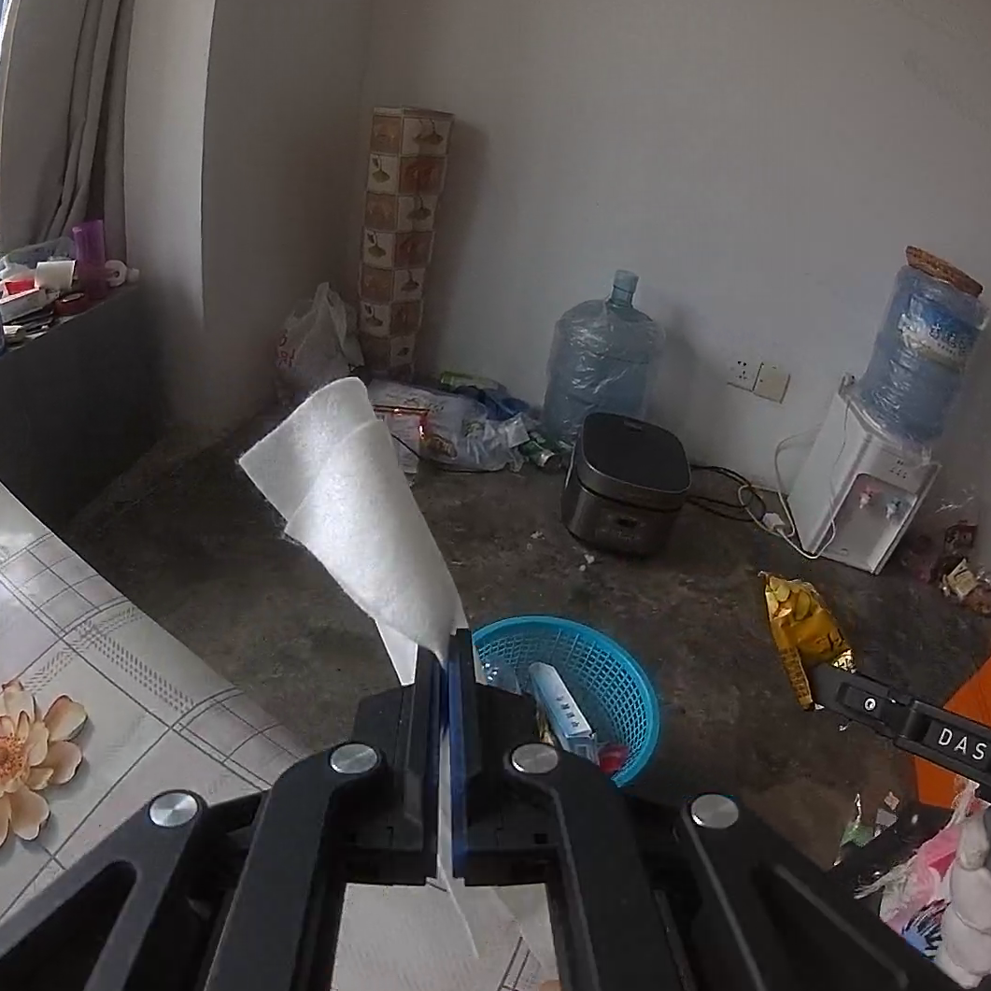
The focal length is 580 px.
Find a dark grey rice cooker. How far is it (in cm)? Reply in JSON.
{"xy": [627, 488], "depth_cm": 103.4}
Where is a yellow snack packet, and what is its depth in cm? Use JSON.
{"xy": [803, 631], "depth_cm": 22.0}
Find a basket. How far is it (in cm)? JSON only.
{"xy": [601, 673], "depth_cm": 69.3}
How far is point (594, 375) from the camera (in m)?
1.276
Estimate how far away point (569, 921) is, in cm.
5.0
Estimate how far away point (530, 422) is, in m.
1.423
